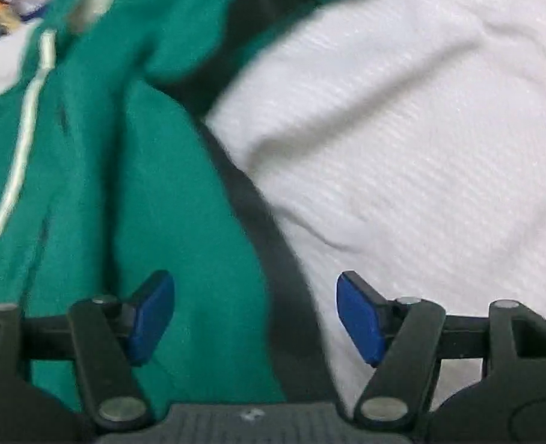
If you measured from the camera, would pixel (460,45) or pixel (511,203) be closer?
(A) pixel (460,45)
(B) pixel (511,203)
Answer: B
Who is nearer to the camera, pixel (420,188) or pixel (257,80)?
(A) pixel (257,80)
(B) pixel (420,188)
Answer: B
Is it pixel (429,109) or pixel (513,202) that's closer to the camera?
(A) pixel (513,202)
(B) pixel (429,109)
Answer: A
Need depth of pixel (204,423) from the camera.
(A) 3.1 centimeters
(B) 5.8 centimeters
Answer: B
Work out how far pixel (257,80) is from pixel (204,423).
(A) 21.4 centimeters
(B) 10.5 centimeters
Answer: A
Not the pixel distance, the real one: how far is pixel (429,109) from pixel (460,45)?
(A) 2.5 centimeters
(B) 5.0 centimeters
(C) 9.9 centimeters
Answer: B
